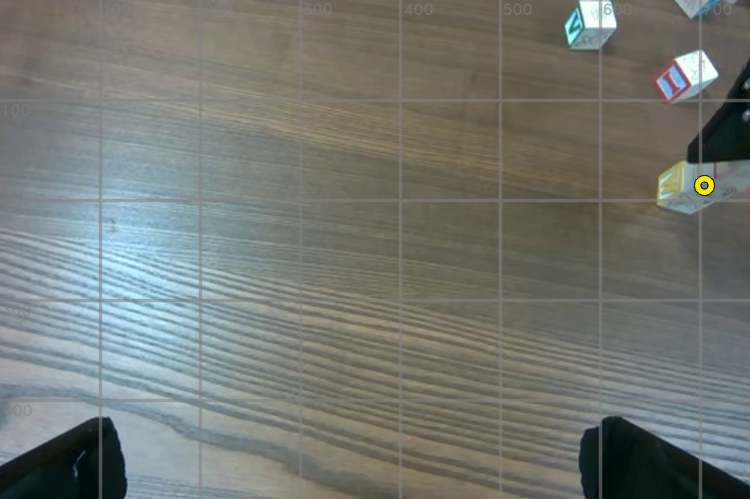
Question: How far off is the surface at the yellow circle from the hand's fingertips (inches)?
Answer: about 15.8 inches

